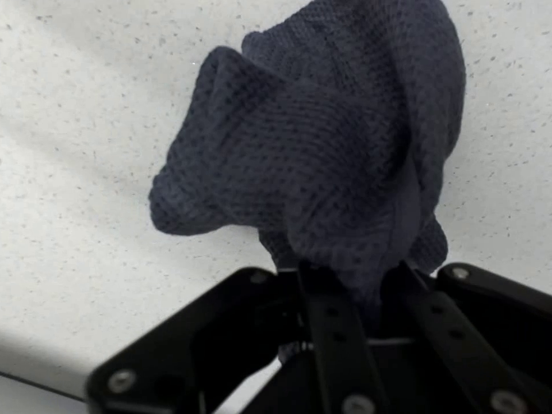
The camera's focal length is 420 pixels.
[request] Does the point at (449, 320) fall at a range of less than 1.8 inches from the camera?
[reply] No
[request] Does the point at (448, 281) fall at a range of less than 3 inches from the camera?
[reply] No
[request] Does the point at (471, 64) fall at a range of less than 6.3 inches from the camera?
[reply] No
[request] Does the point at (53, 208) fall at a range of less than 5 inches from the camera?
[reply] No
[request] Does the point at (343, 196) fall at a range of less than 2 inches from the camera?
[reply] No
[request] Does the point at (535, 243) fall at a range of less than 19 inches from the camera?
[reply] Yes
